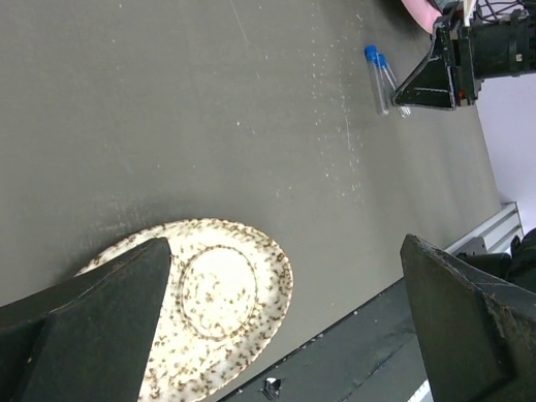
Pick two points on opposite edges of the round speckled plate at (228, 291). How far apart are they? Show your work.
True size ≈ 11.4 cm
Edges: (166, 224), (228, 382)
Size in pixels = √((228 − 166)² + (382 − 224)²) = 170 px
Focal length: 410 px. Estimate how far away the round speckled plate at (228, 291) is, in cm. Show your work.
Depth = focal length × true size ÷ size in pixels = 410 × 11.4 ÷ 170 = 27.5 cm
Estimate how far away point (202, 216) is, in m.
0.29
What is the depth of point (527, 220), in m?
0.77
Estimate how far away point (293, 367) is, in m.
0.33
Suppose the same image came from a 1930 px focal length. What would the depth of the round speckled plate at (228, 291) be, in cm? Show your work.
Depth = focal length × true size ÷ size in pixels = 1930 × 11.4 ÷ 170 = 129.4 cm
